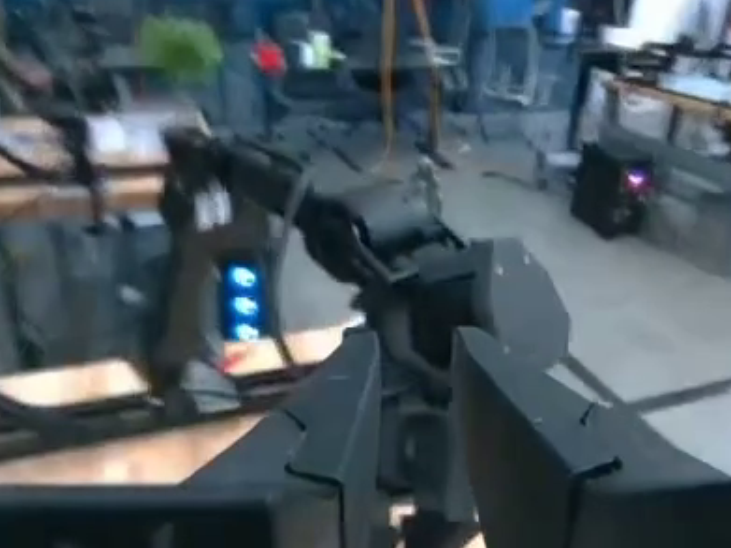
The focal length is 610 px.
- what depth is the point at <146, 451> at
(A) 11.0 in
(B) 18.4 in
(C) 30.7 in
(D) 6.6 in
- (C)
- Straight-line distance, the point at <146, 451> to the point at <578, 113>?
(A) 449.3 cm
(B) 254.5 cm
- (A)
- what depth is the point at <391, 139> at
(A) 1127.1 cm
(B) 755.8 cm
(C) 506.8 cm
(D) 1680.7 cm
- (C)
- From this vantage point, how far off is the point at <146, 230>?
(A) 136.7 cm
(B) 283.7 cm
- (B)
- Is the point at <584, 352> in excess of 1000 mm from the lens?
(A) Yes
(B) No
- (A)
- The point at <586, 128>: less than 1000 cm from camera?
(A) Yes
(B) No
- (A)
